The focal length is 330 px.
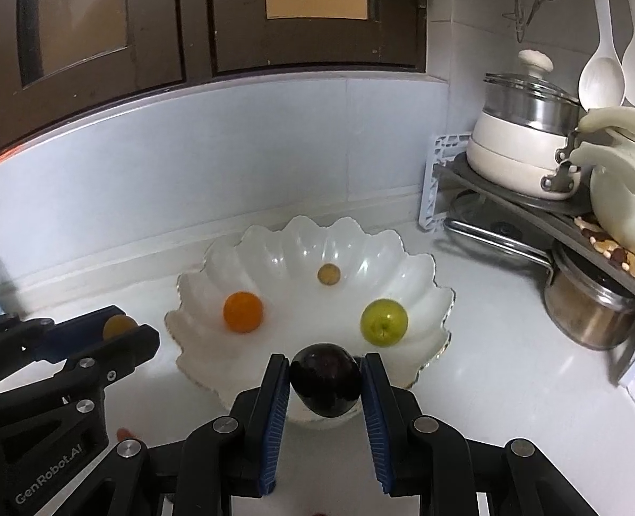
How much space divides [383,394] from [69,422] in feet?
0.329

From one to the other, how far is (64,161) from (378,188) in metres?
0.477

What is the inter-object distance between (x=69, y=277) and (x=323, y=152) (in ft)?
1.413

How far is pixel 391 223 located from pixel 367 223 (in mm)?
46

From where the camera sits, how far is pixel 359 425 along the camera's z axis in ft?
0.859

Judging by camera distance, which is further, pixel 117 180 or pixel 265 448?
pixel 117 180

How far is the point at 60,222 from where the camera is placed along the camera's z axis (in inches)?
14.28

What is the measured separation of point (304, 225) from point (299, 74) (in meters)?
0.226

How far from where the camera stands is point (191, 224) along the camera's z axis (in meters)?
0.447

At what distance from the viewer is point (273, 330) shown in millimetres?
352

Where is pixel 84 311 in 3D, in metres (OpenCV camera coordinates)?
(-0.348, 0.074, 0.392)

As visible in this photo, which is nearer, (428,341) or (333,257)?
(428,341)

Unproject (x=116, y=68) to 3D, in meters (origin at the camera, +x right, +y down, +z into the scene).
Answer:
(-0.284, -0.272, 0.341)

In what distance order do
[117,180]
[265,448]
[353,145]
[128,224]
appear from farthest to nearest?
[353,145] > [128,224] > [117,180] > [265,448]

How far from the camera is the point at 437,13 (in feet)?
1.340

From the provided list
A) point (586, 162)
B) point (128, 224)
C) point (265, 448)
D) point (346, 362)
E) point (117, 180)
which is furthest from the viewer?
point (128, 224)

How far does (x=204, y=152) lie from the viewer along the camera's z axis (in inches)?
15.74

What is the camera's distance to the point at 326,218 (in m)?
0.503

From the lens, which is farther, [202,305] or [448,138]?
[448,138]

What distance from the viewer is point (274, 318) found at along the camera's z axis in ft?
1.207

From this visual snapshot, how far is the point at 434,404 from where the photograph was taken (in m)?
0.273

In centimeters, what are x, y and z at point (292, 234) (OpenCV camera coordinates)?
(-3.2, -3.0, 42.1)

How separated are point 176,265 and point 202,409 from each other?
0.241 m
